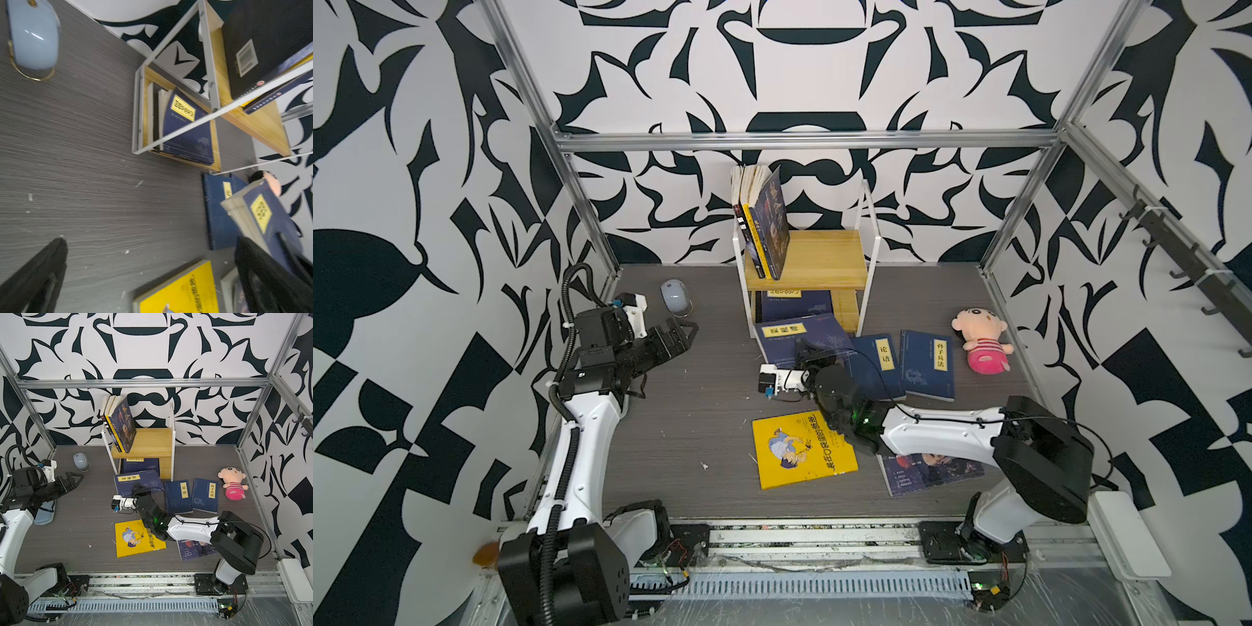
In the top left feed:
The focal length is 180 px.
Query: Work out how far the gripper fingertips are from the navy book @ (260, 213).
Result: Approx. 20.0 cm
